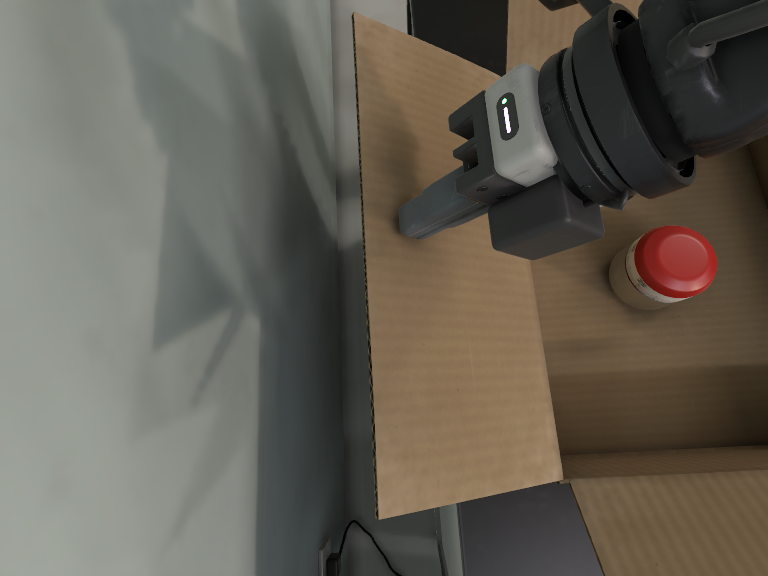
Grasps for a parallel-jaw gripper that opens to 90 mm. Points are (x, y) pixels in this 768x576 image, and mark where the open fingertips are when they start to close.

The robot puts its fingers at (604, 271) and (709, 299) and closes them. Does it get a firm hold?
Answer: Yes

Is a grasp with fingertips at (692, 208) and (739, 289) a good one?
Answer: No

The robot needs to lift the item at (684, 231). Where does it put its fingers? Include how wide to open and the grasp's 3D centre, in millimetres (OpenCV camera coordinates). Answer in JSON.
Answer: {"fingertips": [[628, 230], [689, 311]], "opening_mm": 83, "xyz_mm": [235, -16, 362]}

